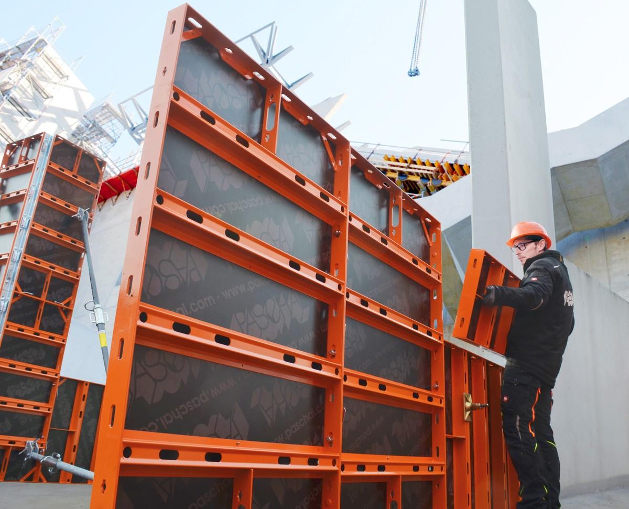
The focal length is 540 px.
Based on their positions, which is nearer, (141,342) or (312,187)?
(141,342)

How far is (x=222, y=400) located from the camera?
3.10m

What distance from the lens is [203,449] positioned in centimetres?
283

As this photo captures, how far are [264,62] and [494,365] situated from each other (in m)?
22.4

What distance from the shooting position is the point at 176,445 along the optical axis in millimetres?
2719

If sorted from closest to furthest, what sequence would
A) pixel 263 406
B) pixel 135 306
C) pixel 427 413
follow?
pixel 135 306 → pixel 263 406 → pixel 427 413

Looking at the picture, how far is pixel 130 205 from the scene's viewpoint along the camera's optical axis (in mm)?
22297

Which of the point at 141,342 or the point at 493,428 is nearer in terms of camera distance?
the point at 141,342

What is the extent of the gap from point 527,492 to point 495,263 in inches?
69.9

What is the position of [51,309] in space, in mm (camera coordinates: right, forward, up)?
(-3900, 8070, -817)

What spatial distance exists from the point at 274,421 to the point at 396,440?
5.25 ft

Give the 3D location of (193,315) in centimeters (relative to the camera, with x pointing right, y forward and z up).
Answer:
(-67, 304, -34)

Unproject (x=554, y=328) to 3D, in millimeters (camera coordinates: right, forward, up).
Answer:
(1866, 4223, -574)

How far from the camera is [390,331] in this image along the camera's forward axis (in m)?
4.80

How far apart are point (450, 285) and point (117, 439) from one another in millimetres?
13153

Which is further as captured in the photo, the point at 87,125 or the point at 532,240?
the point at 87,125

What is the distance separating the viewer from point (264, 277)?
3568mm

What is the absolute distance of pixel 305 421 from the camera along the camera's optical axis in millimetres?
3648

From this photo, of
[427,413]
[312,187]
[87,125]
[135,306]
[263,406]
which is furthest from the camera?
[87,125]

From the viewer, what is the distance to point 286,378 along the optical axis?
3.57m

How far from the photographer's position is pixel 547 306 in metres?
4.25

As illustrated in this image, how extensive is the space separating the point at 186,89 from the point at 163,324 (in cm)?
145

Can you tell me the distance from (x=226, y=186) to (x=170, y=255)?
66cm
